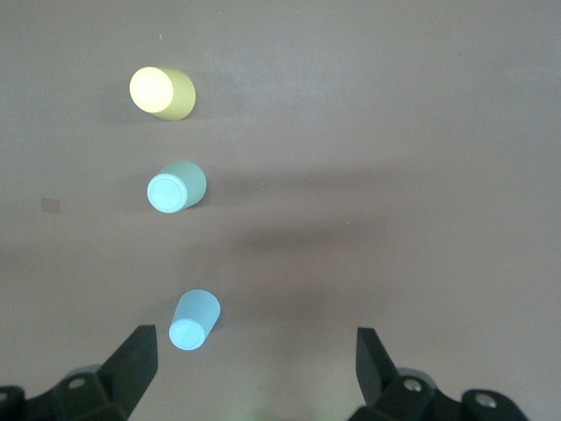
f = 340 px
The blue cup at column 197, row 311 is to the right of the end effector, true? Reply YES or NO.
NO
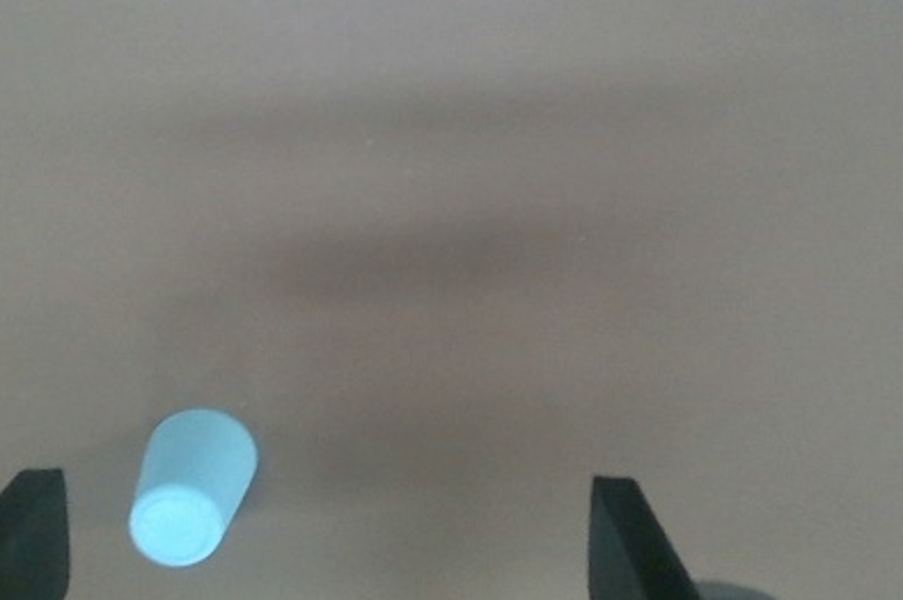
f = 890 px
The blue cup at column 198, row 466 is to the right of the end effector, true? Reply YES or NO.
NO
